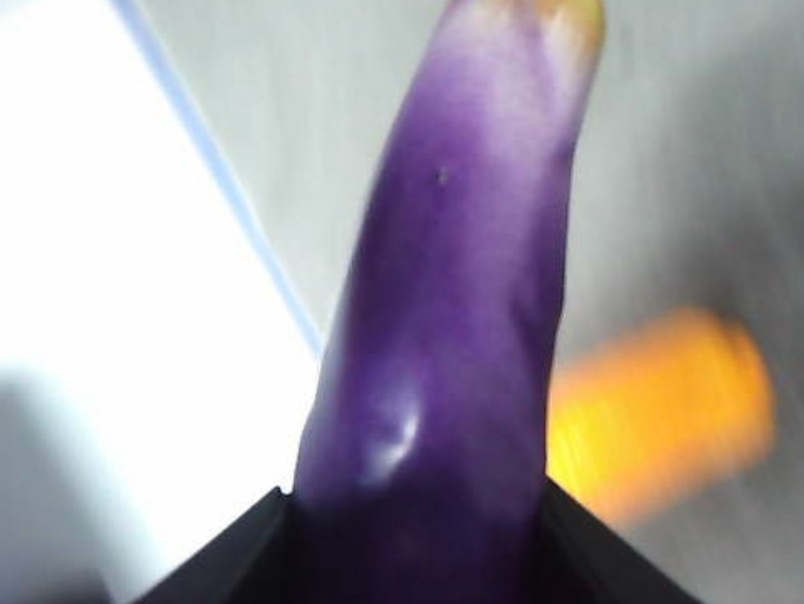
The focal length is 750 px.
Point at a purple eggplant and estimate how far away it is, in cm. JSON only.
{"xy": [421, 464], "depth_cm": 9.1}
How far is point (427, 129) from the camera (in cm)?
11.3
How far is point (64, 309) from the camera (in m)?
0.308
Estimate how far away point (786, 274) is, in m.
0.259
